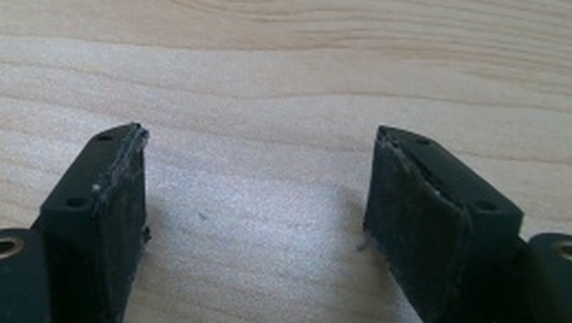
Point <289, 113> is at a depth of 12 centimeters.
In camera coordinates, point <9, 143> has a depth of 11 centimeters.
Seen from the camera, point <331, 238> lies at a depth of 11 centimeters.
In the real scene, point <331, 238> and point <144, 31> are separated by 8 centimeters, point to point.
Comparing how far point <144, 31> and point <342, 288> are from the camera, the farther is point <144, 31>.
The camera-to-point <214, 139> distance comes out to 12 centimeters.
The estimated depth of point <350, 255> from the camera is 11 centimeters.
